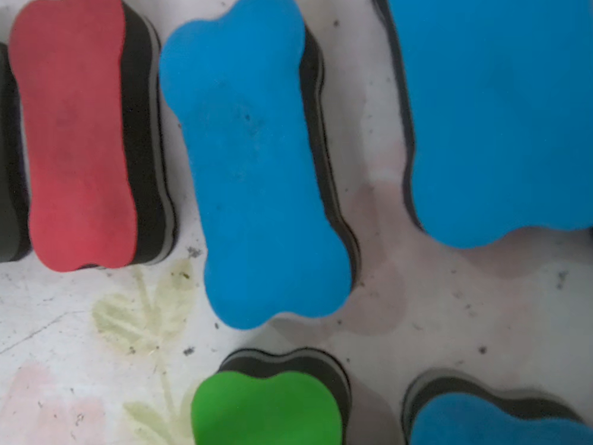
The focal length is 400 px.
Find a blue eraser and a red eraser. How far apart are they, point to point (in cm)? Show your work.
Blue eraser: at (239, 64), depth ≈ 9.3 cm
Red eraser: at (81, 44), depth ≈ 10.7 cm
Difference in the image plane ≈ 4.5 cm
Depth difference = 10.7 - 9.3 = 1.4 cm
Distance = sqrt(difference in the image plane^2 + depth difference^2) = sqrt(4.5^2 + 1.4^2) = 4.7 cm
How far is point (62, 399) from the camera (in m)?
0.143
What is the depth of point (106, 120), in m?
0.106
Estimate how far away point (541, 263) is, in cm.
9.4
